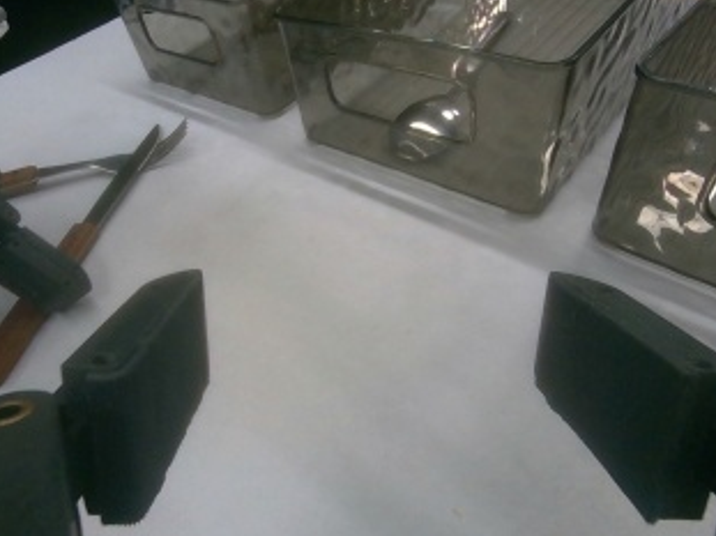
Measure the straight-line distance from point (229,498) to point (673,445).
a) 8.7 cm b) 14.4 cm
b)
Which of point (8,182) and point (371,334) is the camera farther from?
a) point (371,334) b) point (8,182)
b)
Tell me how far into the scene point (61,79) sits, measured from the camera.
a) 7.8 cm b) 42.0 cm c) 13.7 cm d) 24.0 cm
b)
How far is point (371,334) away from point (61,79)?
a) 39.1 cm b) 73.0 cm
a)
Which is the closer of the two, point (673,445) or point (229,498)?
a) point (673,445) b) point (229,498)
a)
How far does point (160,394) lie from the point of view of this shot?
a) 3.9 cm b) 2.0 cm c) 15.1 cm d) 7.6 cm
d)
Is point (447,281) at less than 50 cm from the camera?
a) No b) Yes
b)
